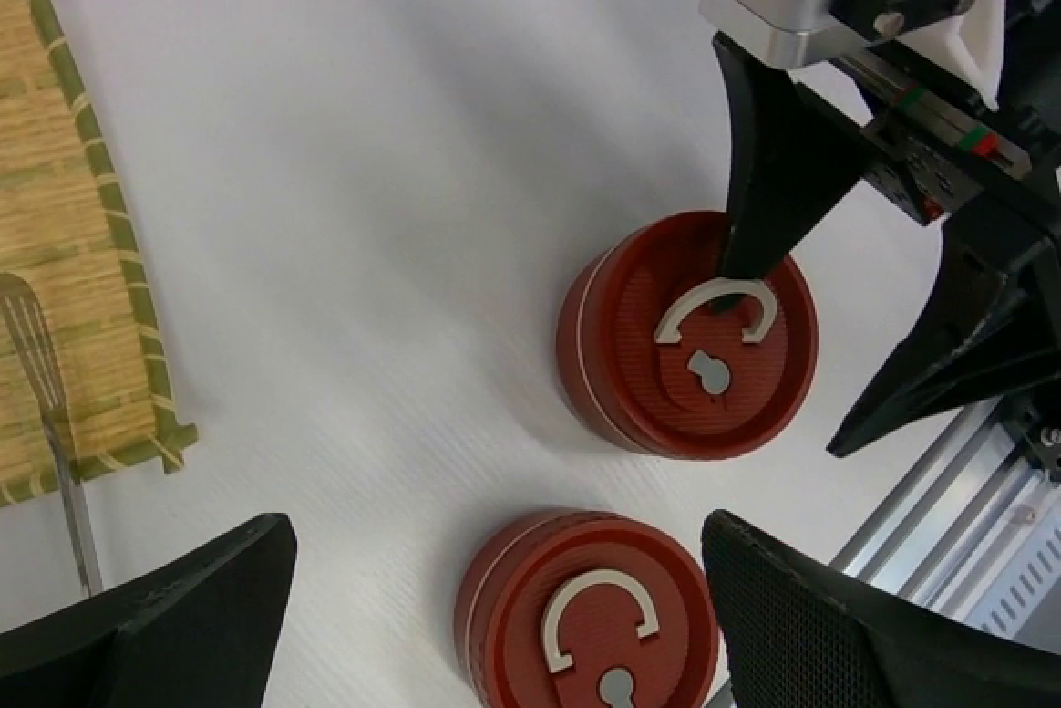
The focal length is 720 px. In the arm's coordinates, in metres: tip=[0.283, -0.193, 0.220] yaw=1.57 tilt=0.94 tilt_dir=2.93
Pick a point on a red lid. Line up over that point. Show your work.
Red lid: pixel (584, 628)
Going straight down, the gripper lands at: (382, 495)
Offset right in the picture ≈ 0.082 m
Offset up in the picture ≈ -0.057 m
Picture right, in the arm's axes = (cos(yaw), sin(yaw)) = (cos(1.57), sin(1.57)) = (0.001, 1.000)
Picture up, in the arm's axes = (-sin(yaw), cos(yaw)) = (-1.000, 0.001)
Move = offset right · picture right + offset up · picture up = 0.082 · (0.001, 1.000) + (-0.057) · (-1.000, 0.001) = (0.057, 0.082) m
Target = tip + move = (0.283, -0.193) + (0.057, 0.082) = (0.340, -0.111) m
Distance to move = √(0.057² + 0.082²) = 0.100 m
Lined up already (within 0.02 m)? 0.100 ≥ 0.02, so no
